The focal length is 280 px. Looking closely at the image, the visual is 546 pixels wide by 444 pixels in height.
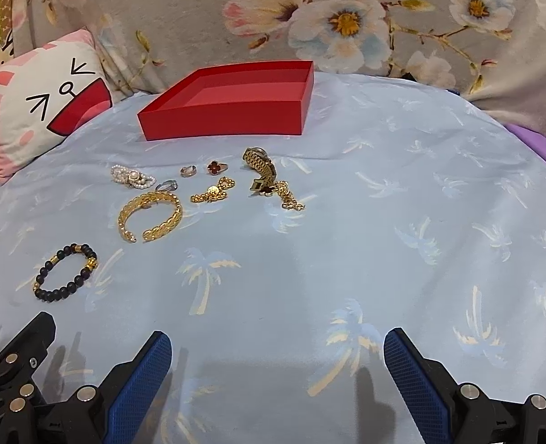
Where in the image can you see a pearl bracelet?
(131,176)

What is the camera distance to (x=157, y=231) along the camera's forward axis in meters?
0.21

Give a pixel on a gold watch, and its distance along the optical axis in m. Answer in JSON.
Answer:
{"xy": [260, 166], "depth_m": 0.277}

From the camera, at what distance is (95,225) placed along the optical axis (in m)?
0.23

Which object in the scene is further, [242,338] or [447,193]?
[447,193]

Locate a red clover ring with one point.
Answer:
(215, 167)

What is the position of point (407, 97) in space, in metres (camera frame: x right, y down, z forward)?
(0.249, -0.242, 0.449)

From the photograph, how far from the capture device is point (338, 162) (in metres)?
0.29

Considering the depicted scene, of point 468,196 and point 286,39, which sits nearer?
point 468,196

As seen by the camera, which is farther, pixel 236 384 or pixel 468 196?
pixel 468 196

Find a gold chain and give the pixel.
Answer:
[213, 192]

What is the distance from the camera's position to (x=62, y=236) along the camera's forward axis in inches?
8.85

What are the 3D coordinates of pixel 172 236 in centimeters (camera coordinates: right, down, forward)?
(-7.8, 1.0, 21.0)

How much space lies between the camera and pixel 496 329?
124 mm

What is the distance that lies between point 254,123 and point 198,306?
0.870ft

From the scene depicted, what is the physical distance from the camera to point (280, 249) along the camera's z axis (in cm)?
19.2

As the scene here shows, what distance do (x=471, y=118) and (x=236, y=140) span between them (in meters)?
0.46

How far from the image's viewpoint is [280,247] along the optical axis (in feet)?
0.64

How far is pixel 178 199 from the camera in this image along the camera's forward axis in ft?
0.77

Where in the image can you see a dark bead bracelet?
(65,273)

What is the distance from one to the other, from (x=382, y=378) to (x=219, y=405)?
8.2 cm

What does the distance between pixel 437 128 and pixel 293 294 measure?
40.0 centimetres

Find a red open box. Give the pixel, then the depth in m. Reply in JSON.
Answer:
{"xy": [227, 115], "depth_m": 0.350}
